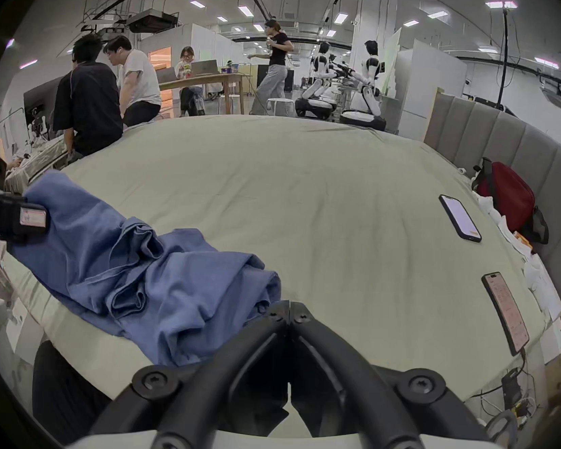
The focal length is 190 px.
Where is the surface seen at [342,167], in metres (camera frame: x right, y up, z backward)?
(0.158, 0.145, -0.460)

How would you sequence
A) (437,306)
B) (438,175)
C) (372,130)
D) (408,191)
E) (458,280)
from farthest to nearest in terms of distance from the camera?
(372,130) > (438,175) > (408,191) > (458,280) > (437,306)

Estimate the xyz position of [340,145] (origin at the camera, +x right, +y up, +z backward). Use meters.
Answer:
(0.204, 0.270, -0.601)

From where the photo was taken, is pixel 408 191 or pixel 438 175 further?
pixel 438 175

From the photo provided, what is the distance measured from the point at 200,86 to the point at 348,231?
3087 mm

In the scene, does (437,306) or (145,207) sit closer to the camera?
(437,306)

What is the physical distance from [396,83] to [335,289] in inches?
147.26

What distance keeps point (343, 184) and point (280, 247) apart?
0.225 metres

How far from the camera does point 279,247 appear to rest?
0.836 ft

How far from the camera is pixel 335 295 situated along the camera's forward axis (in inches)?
8.01

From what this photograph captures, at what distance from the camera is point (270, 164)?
0.446 metres

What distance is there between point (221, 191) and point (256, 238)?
0.460 ft

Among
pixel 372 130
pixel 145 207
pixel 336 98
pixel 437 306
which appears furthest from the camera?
pixel 336 98

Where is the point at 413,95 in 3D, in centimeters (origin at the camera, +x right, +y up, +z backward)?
(192.8, 189.0, -194.0)

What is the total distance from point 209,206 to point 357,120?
275.1cm

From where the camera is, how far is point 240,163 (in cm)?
44.6

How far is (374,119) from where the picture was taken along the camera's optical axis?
2283mm

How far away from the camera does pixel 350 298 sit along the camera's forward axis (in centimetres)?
20.0

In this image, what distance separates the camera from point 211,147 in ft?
1.752

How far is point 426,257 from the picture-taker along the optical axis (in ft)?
0.802

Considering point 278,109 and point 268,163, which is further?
point 278,109

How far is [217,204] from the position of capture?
1.049 feet

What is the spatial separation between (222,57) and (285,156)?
26.951 ft
